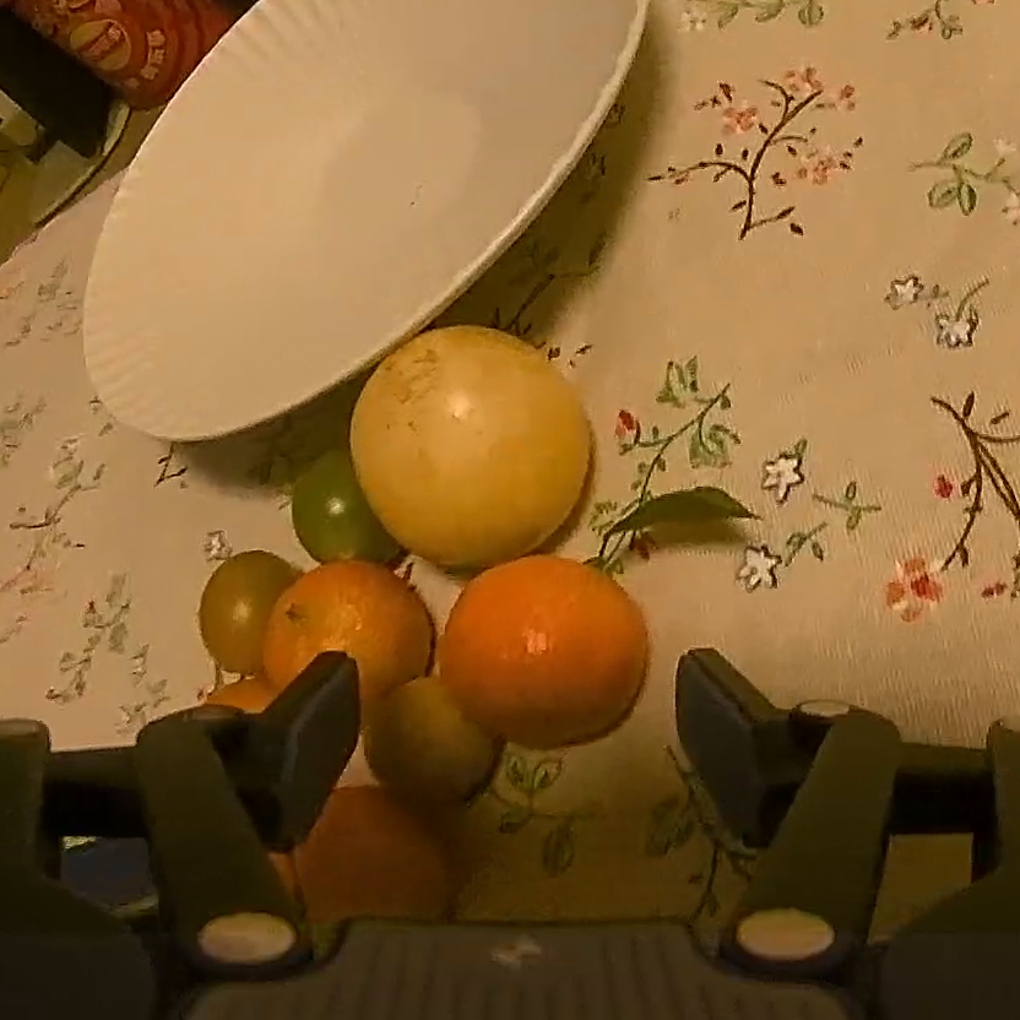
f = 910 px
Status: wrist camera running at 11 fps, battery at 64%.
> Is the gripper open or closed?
The gripper is open.
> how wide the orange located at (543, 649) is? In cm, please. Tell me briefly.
Somewhere near 3.8 cm.
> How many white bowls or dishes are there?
Just one.
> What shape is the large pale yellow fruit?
It is round, like a ball.
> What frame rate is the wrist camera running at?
11 fps
